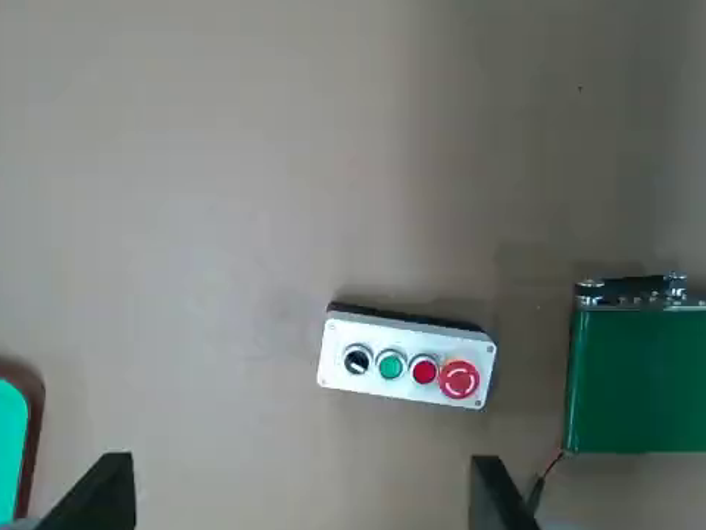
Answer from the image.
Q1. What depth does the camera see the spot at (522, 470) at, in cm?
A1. 66.0 cm.

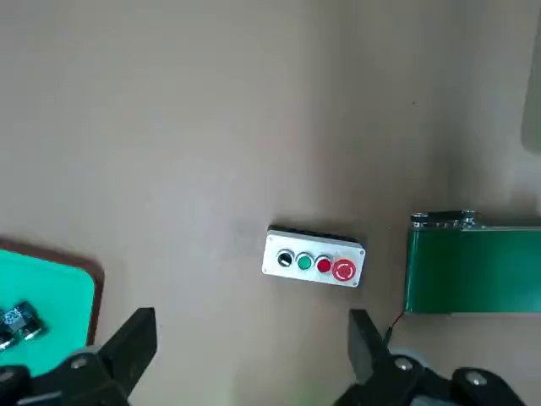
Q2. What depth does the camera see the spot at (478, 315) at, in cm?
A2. 65.4 cm.

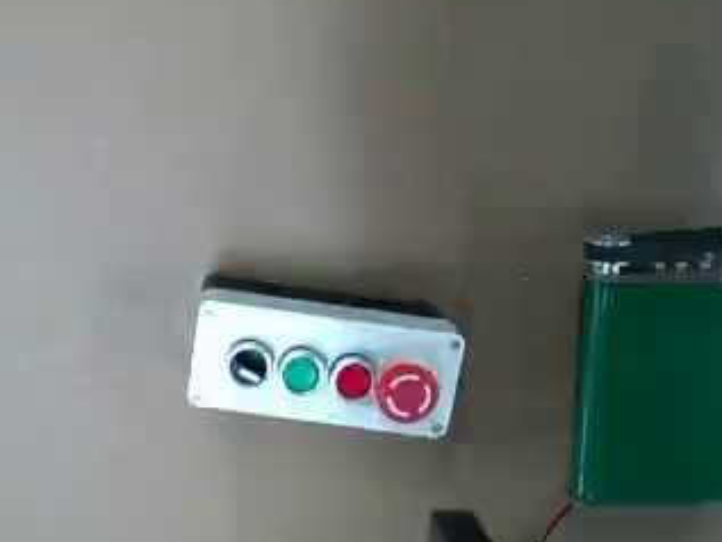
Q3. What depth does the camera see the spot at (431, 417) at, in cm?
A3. 57.9 cm.

